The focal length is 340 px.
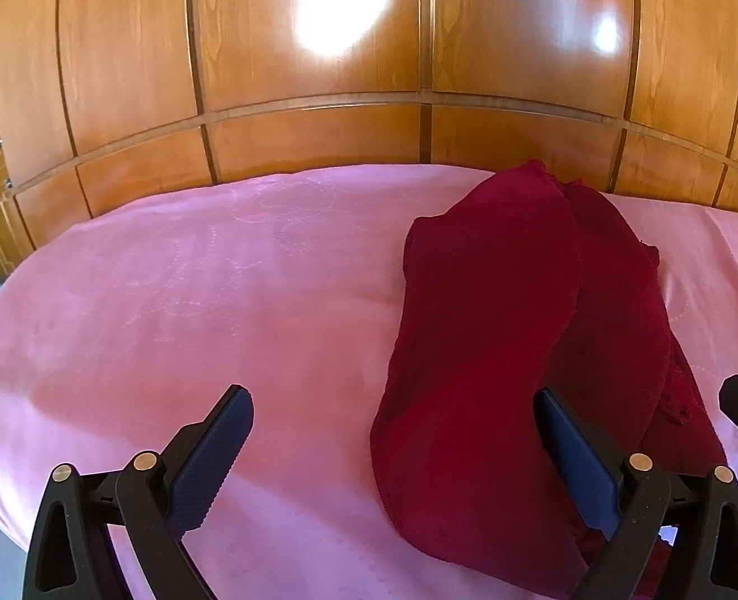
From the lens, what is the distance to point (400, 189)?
17.32 inches

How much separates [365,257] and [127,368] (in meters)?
0.227

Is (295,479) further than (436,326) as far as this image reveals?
No

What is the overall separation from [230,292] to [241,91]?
37.0cm

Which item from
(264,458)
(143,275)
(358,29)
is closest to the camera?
(264,458)

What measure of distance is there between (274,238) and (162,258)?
135 millimetres

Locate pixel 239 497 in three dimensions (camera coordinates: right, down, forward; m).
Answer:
(-0.073, 0.108, 0.159)

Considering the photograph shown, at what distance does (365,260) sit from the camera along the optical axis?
31.3cm

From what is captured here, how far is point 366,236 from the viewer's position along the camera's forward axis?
0.345 meters

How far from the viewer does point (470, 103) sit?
0.453m

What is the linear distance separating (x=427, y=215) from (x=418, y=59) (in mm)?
260

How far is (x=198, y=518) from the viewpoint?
0.068m

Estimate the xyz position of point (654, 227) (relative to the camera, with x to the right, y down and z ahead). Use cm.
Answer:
(39.8, -10.3, 35.8)

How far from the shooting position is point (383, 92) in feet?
1.486

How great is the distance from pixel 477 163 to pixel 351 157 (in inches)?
7.95

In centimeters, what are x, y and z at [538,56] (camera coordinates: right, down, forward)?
(25.0, -37.4, 38.7)

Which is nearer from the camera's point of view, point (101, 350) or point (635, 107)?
point (101, 350)

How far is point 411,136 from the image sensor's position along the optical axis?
491mm

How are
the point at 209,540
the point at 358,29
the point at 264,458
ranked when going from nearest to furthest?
1. the point at 209,540
2. the point at 264,458
3. the point at 358,29

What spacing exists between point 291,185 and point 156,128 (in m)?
0.303

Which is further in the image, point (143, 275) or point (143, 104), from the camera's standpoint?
point (143, 104)

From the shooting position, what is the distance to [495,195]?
0.288 m

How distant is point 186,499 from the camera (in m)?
0.065
